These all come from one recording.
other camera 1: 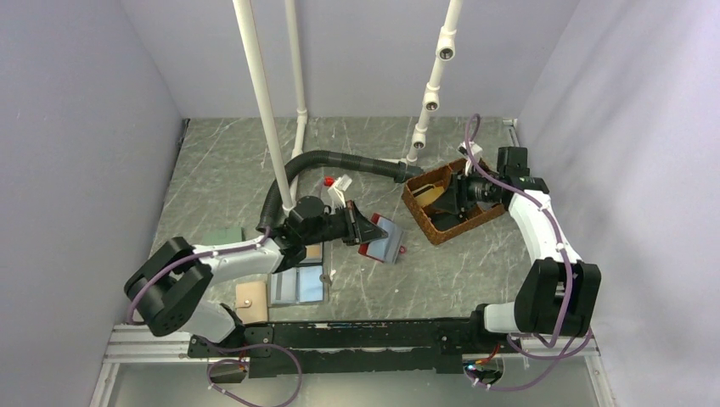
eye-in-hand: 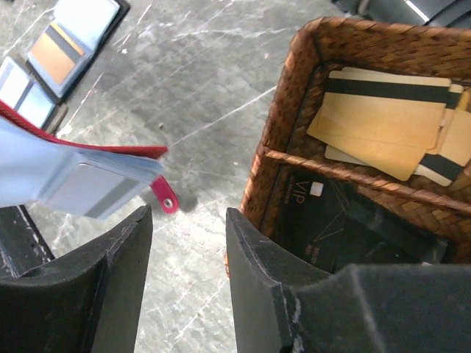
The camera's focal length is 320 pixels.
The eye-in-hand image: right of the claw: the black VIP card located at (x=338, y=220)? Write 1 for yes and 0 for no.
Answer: 1
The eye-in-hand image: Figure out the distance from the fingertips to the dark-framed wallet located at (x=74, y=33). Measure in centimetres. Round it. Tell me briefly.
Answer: I'd put it at 37 cm.
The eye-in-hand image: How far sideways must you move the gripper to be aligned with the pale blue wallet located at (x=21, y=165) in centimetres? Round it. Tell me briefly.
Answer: 11 cm to the left to line up with the pale blue wallet located at (x=21, y=165).
